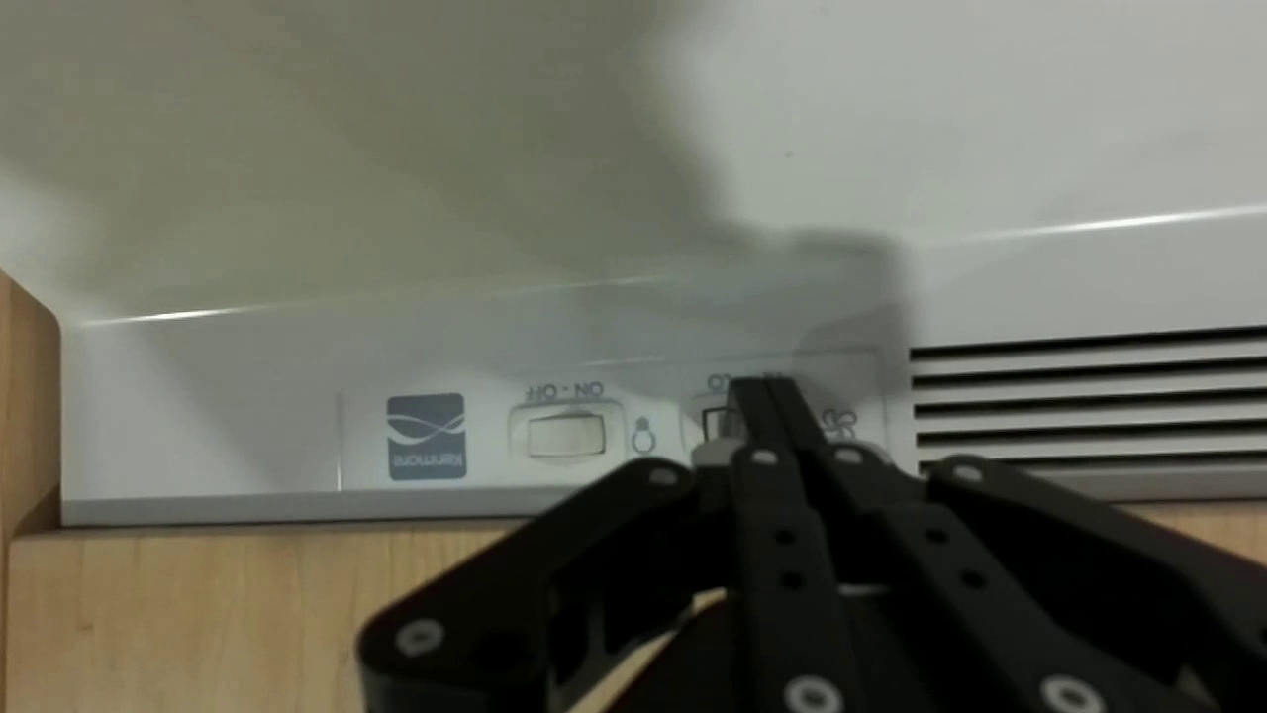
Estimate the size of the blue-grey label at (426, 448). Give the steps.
Actual size ≈ 2.2 cm
Opposite edges: (425, 395), (428, 478)
Apparent size = √((428 − 425)² + (478 − 395)²) = 83 px
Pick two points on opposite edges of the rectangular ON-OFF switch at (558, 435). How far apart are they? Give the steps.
Actual size ≈ 2.1 cm
Opposite edges: (528, 435), (605, 435)
Apparent size = 605 − 528 = 77 px
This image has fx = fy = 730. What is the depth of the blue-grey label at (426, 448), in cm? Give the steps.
Depth = focal length × actual size / apparent size = 730 × 2.2 / 83 = 19.3 cm
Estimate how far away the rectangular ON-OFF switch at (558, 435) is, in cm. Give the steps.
Depth = focal length × actual size / apparent size = 730 × 2.1 / 77 = 19.9 cm
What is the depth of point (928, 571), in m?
0.090
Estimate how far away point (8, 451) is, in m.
0.215
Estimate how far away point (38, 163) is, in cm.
15.5
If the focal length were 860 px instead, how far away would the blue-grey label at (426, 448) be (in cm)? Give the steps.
Depth = focal length × actual size / apparent size = 860 × 2.2 / 83 = 22.8 cm
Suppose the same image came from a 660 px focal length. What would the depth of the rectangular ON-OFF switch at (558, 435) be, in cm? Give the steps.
Depth = focal length × actual size / apparent size = 660 × 2.1 / 77 = 18.0 cm
